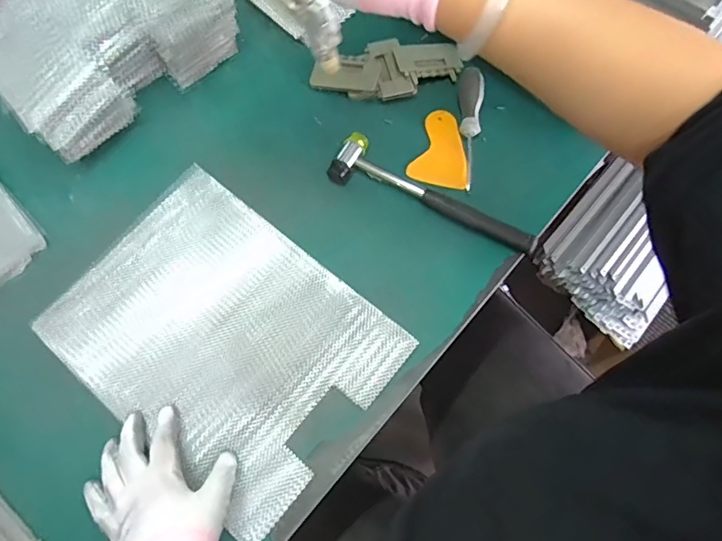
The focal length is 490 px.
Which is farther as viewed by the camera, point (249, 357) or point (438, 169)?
point (438, 169)

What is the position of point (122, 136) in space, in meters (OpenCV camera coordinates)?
(-0.292, -0.164, 0.612)

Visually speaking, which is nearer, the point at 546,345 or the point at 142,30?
the point at 142,30

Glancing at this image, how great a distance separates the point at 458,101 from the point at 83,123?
42.4cm

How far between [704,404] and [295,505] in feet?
1.165

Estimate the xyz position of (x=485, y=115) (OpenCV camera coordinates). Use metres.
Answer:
(0.148, -0.184, 0.585)

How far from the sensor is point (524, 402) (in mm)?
607

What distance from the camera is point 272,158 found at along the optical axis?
0.589 metres

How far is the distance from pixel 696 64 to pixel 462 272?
0.287 m

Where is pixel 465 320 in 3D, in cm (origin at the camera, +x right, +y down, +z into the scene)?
(11.1, 5.2, 52.2)

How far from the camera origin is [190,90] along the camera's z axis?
0.630 meters

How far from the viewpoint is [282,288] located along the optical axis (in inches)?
21.06

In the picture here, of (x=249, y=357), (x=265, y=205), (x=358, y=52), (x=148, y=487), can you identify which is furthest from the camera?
(x=358, y=52)

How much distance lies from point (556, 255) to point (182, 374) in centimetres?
52.5

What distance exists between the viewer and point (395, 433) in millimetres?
1131

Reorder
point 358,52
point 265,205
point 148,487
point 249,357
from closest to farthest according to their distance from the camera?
point 148,487, point 249,357, point 265,205, point 358,52

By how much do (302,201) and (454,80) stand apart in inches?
9.81

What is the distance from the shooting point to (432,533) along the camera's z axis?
1.045ft

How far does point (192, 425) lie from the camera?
49.1 centimetres

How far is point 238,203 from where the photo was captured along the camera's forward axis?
56.8 cm

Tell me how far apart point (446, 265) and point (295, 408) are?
22.0 cm

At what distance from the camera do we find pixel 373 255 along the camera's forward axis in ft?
1.790

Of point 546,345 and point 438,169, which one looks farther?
point 546,345
